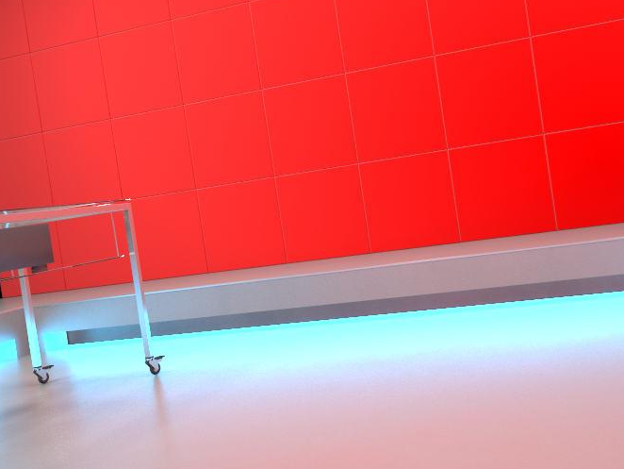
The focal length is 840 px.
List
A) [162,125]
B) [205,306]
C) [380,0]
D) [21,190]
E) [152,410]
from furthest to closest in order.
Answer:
[21,190] → [162,125] → [380,0] → [205,306] → [152,410]

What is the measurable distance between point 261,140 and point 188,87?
558mm

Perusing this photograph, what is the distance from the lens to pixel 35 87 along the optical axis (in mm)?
5236

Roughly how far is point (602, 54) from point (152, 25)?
8.35ft

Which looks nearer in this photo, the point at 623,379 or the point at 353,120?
the point at 623,379

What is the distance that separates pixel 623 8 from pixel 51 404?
3184mm

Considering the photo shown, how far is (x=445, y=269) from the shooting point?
12.0 ft

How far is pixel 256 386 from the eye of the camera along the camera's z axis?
2781 millimetres

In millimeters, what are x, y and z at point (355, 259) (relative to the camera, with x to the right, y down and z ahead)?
(229, 128, 4367)

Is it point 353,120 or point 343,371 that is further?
point 353,120

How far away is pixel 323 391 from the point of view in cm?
257

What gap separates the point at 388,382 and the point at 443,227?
2.02 m

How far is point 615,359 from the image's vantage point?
2.42 m

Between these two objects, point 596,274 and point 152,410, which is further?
point 596,274

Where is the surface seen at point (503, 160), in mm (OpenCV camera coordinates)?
(997, -382, 4323)

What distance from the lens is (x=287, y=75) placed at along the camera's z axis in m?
4.68

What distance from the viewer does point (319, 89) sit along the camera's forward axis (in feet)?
15.2

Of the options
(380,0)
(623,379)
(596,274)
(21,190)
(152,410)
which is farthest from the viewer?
(21,190)

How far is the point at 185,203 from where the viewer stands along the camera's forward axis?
16.3ft

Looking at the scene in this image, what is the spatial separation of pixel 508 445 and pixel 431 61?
2955 millimetres

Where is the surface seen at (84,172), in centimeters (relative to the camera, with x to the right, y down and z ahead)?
(-140, -38, 517)

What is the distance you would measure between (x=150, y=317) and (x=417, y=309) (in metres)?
1.32

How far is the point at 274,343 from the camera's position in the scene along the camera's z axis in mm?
3614
